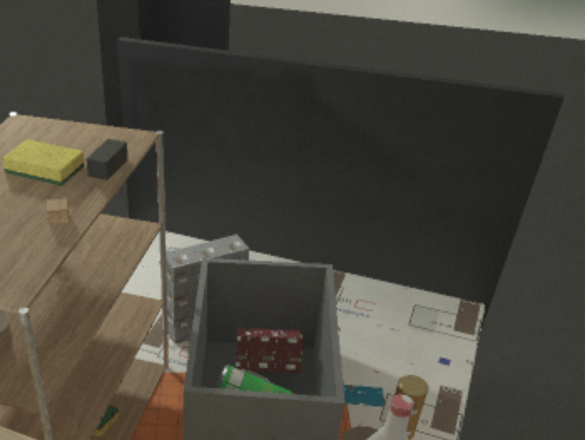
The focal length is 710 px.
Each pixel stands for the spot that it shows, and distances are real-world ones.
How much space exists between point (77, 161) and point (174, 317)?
53.6 cm

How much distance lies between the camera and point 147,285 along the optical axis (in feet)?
5.618

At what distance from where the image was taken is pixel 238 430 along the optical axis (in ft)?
3.867

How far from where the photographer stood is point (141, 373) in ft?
4.736

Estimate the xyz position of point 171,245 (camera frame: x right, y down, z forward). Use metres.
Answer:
(-0.316, 0.063, 1.866)

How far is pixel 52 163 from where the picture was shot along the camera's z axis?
103.1 cm

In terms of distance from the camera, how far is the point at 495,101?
1529 millimetres

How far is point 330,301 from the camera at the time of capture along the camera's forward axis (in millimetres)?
1362

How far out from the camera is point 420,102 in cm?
156.8

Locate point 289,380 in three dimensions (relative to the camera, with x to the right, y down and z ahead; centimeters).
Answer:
(-0.2, 33.3, 147.6)

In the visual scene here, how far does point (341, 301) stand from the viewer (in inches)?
67.76
